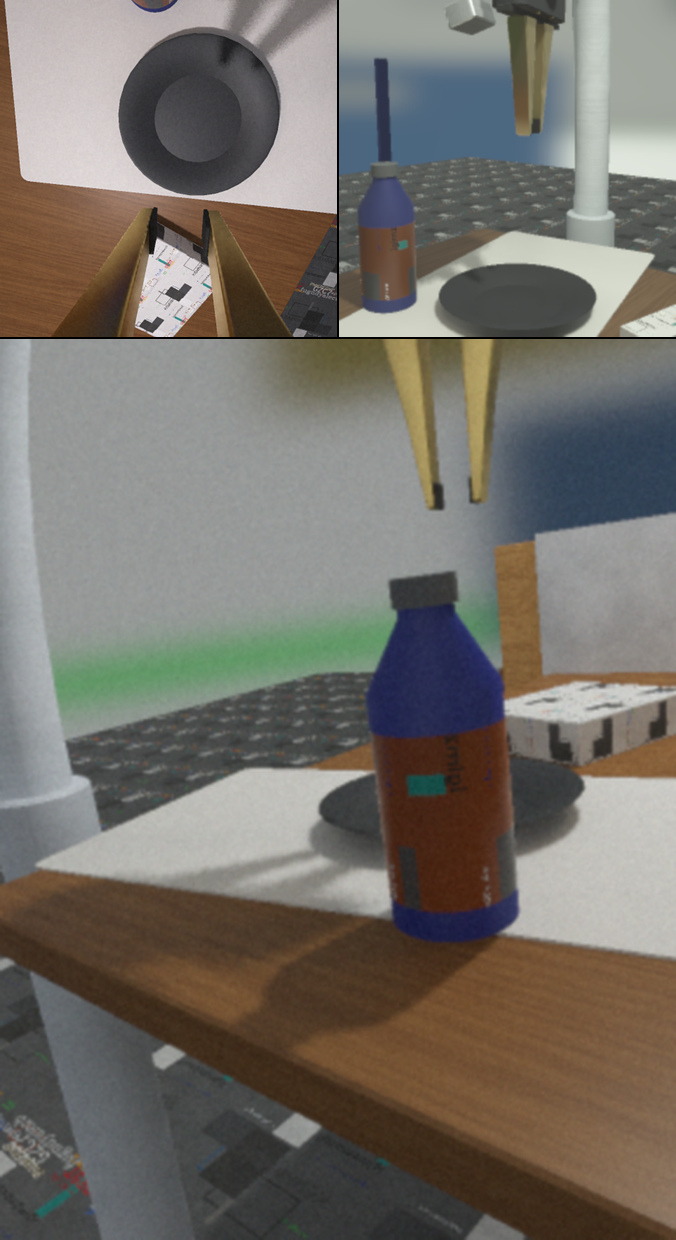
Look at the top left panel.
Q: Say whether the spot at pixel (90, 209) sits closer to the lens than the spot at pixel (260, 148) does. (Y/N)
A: N.
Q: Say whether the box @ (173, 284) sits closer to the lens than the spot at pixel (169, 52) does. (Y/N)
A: N.
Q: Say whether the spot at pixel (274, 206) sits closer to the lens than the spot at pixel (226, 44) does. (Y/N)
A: N.
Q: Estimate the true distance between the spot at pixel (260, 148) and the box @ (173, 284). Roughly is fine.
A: 8 inches.
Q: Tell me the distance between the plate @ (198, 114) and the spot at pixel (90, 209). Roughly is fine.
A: 7 inches.
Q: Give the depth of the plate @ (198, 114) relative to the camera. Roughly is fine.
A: 12 inches.
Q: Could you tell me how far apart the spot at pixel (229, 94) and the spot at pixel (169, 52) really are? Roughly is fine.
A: 3 inches.
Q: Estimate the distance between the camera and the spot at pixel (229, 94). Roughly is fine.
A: 11 inches.
